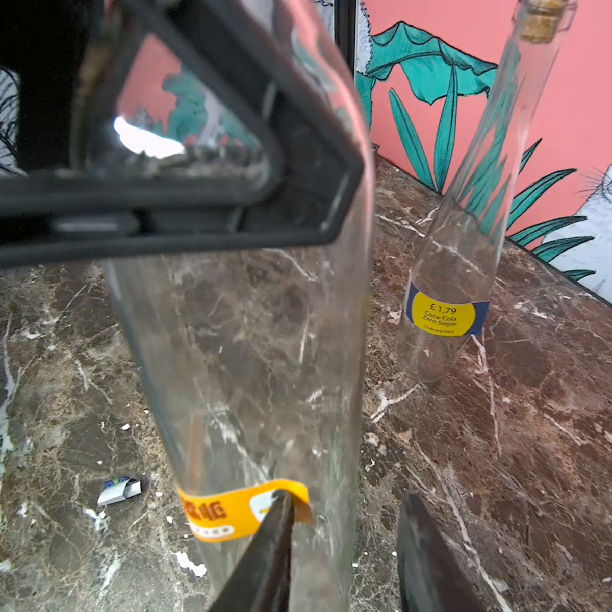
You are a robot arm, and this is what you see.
- how far from the bottle near 454,269 are the gripper tips right now
(A) 94.1 centimetres
(B) 22.2 centimetres
(C) 45.7 centimetres
- B
